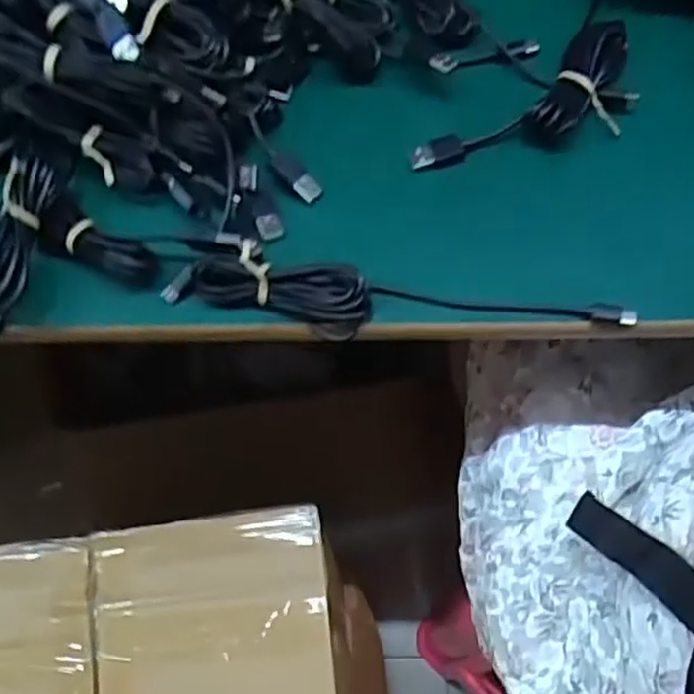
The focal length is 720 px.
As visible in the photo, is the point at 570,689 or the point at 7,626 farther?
the point at 7,626

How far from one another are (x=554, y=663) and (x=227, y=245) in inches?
12.27

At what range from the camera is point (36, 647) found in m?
0.584

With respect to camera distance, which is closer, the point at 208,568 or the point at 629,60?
the point at 629,60

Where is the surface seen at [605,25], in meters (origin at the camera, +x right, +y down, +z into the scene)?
(0.152, -0.180, 0.447)

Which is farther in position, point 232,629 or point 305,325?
point 232,629

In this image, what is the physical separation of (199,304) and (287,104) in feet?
0.450

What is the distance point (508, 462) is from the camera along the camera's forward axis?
0.474 metres

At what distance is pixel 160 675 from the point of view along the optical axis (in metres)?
0.564

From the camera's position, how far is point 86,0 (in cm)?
43.1

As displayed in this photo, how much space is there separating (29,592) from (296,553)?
224 millimetres

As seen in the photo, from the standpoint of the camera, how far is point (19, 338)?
0.423 metres

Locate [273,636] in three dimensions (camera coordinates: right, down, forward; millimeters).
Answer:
(-60, 238, 563)

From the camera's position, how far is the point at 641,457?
1.432 ft

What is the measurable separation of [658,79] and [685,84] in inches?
0.63

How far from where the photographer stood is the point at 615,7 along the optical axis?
0.457m

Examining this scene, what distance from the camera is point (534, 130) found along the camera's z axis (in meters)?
0.429

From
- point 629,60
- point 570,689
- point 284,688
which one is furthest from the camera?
point 284,688

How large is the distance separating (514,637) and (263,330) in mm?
242

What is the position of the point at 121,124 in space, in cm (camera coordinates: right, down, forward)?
(-11.7, -11.2, 42.8)

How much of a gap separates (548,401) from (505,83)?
7.68 inches

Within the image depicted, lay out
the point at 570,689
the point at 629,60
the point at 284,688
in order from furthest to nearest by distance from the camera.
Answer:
the point at 284,688 > the point at 629,60 > the point at 570,689

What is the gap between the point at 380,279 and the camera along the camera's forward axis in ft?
1.718
